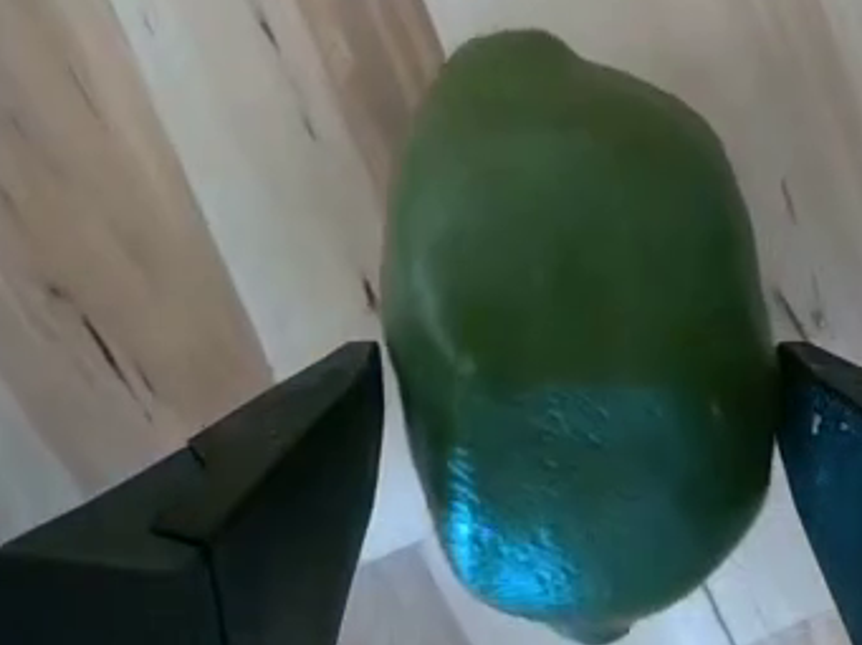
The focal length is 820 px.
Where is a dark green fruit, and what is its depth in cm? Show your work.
Location: (570, 261)
Edge pixels: (396, 368), (763, 296)
Apparent size = sqrt((763 - 396)^2 + (368 - 296)^2) = 374 px
Physical size: about 4.4 cm
Depth = focal length * physical size / apparent size = 820 * 4.4 / 374 = 9.6 cm
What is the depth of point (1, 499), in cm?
13.0
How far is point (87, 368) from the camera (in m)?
0.129
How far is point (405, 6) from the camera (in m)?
0.126
